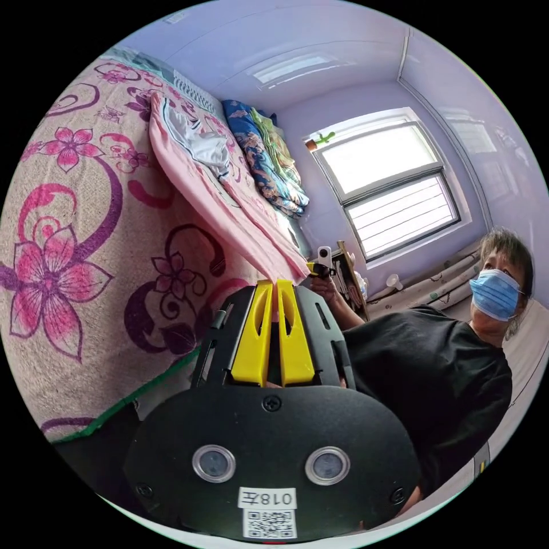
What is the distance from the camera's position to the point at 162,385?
0.558 ft

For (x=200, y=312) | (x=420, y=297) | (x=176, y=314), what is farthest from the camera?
(x=420, y=297)

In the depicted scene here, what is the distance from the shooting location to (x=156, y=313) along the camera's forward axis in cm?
18.1

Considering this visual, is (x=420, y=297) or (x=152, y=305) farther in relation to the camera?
(x=420, y=297)

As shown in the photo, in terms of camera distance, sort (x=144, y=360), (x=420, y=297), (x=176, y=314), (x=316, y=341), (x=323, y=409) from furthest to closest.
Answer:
1. (x=420, y=297)
2. (x=176, y=314)
3. (x=144, y=360)
4. (x=316, y=341)
5. (x=323, y=409)

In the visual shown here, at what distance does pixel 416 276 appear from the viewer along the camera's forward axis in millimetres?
1277

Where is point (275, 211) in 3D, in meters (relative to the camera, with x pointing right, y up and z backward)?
(-0.009, 0.461, -1.048)

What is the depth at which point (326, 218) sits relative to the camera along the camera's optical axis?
1500 millimetres

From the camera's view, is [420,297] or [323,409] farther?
[420,297]

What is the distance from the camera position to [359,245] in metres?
1.582

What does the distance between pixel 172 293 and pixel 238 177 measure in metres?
0.706

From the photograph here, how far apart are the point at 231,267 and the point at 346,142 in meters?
1.937

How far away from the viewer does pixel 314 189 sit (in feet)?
4.766

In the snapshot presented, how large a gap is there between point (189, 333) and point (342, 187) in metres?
1.820

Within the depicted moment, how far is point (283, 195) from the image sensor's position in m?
1.002

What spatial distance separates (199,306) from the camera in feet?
0.857

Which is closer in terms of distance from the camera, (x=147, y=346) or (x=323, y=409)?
(x=323, y=409)

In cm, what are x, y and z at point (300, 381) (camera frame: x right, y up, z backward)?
(1.0, -4.3, -6.0)

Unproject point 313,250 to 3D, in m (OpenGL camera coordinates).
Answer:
(0.381, 0.298, -1.614)

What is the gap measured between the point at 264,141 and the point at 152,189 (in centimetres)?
118.2

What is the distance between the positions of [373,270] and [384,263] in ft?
0.449

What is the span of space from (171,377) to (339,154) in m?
2.086

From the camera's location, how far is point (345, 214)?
58.02 inches
